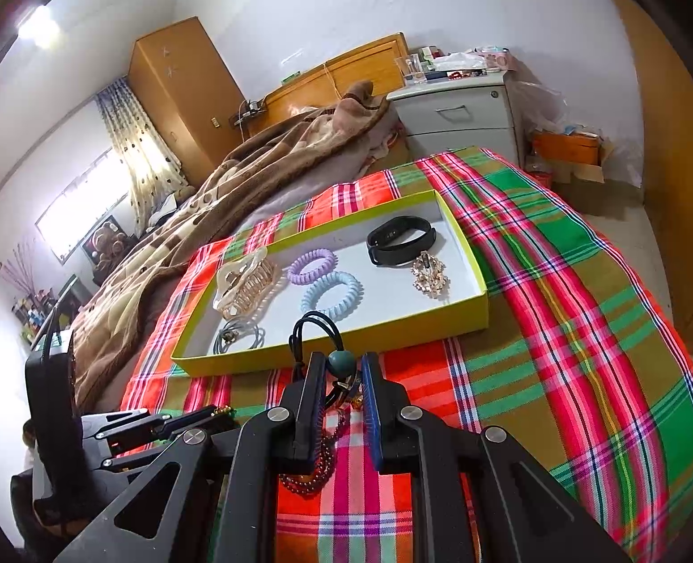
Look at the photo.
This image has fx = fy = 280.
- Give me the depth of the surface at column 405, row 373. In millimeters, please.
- 167 mm from the camera.
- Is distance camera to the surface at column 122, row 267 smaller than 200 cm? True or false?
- True
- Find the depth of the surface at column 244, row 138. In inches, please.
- Close to 73.4 in.
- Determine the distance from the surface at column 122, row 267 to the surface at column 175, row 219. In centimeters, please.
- Roughly 55.0 cm in a straight line.
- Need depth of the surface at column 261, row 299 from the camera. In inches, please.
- 11.2 in, roughly.
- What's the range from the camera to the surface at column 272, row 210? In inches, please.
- It's 25.2 in away.
